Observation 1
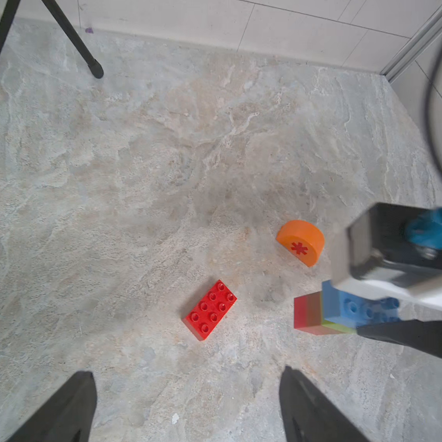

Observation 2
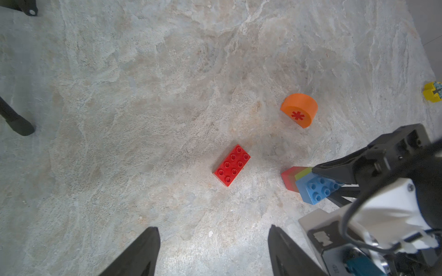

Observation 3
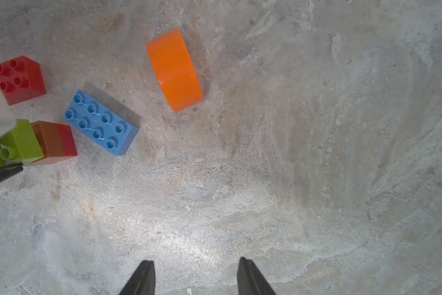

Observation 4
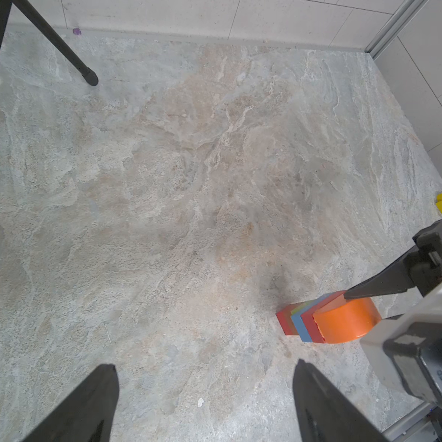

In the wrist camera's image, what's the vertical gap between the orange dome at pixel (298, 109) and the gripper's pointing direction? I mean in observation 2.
up by 1.4 centimetres
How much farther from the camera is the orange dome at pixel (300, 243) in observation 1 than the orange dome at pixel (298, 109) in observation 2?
7.7 centimetres
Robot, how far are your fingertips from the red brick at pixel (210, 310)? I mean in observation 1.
20.5 centimetres
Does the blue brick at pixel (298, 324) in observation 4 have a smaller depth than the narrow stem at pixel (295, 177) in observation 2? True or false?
false
